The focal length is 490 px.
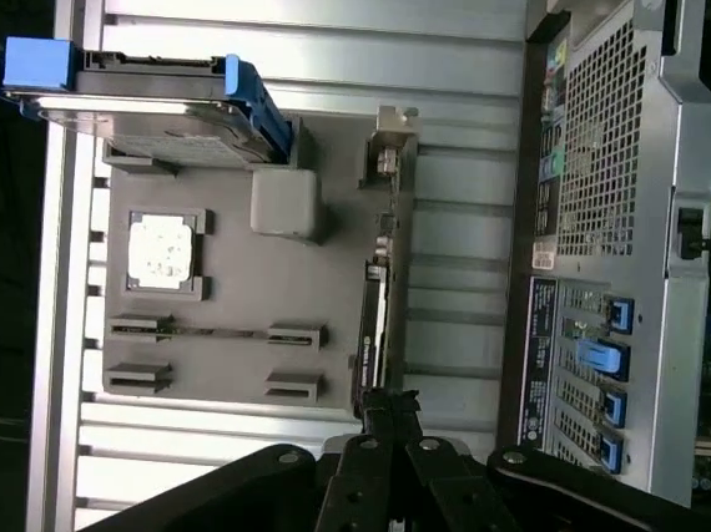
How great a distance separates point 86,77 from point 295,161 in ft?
0.429

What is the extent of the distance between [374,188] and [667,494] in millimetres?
242

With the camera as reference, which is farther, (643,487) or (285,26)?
(285,26)

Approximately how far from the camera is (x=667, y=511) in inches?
3.21

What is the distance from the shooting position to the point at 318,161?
351 mm

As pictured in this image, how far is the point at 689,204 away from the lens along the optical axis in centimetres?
18.4

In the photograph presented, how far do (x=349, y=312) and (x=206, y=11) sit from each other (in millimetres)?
243

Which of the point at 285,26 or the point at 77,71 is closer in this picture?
the point at 77,71

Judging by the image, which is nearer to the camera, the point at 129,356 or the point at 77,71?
the point at 77,71

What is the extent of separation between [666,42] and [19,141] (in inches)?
56.11

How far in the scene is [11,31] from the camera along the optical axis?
121.5 centimetres

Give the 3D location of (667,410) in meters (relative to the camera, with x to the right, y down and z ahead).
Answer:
(0.120, 0.056, 0.186)

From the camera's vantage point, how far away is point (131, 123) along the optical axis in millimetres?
229

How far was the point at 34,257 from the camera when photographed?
48.33 inches

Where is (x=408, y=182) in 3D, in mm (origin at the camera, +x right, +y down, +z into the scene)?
(38, -59, 348)

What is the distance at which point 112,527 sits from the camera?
0.077 metres

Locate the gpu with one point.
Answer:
(372, 307)

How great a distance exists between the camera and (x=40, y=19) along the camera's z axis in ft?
3.978
